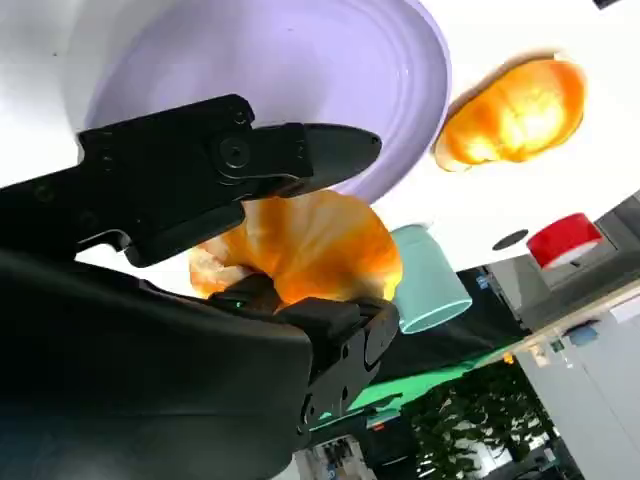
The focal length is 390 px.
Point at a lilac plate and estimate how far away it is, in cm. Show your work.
Pixel: (363, 64)
Edge pixels: (140, 33), (444, 114)
Size in pixels = sqrt((444 - 140)^2 + (114 - 33)^2) = 315 px
True size: about 16.6 cm
Depth = focal length * true size / size in pixels = 390 * 16.6 / 315 = 20.6 cm
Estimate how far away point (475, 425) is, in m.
3.575
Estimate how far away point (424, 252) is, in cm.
40.5
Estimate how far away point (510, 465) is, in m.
3.683
